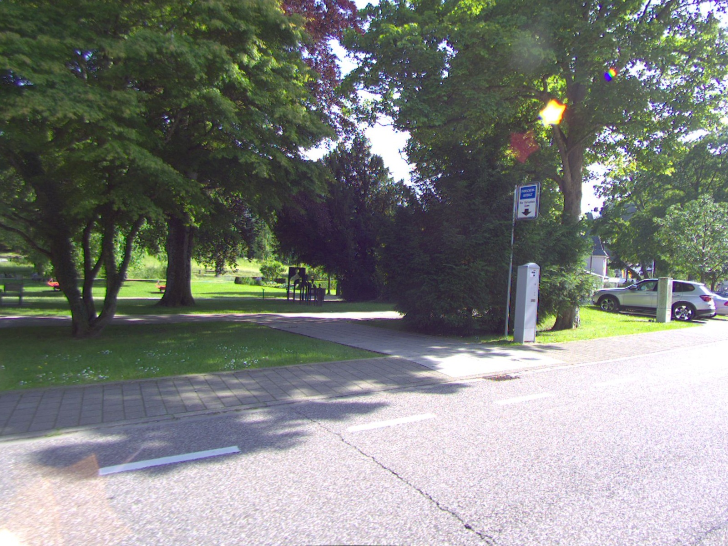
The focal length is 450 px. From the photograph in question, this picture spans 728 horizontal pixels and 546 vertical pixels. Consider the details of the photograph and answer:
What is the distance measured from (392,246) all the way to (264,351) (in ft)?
18.2

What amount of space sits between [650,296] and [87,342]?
21130 millimetres

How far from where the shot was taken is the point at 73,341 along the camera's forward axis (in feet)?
28.9

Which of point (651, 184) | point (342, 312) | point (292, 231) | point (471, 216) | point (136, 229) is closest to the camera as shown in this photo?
point (136, 229)

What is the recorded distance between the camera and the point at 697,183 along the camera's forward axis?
161 ft

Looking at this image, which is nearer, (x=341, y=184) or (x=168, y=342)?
(x=168, y=342)

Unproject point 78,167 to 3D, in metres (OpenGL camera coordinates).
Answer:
(-4.64, 1.64, -7.21)

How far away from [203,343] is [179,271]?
14941 mm

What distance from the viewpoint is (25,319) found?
12498 mm

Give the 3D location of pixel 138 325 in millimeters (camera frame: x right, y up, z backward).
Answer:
(-6160, -1381, -12114)

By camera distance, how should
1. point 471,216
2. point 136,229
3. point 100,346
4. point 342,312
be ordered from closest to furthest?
point 100,346, point 136,229, point 471,216, point 342,312

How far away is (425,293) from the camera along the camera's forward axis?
11297 millimetres

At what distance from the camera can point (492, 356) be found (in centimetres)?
819

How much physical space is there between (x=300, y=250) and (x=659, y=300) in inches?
1013

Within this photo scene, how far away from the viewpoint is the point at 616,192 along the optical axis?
6894cm

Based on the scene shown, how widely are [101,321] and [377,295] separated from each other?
22148 mm

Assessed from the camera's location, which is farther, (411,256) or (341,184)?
(341,184)

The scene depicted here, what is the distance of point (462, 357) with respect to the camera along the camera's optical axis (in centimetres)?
789

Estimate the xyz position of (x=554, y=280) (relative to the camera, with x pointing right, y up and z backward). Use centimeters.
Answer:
(482, -17, -1142)

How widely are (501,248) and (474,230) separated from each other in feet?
2.38

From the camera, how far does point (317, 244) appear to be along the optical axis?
3172 cm

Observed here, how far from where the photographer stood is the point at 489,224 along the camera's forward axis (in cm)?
1028

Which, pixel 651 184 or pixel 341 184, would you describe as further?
pixel 651 184
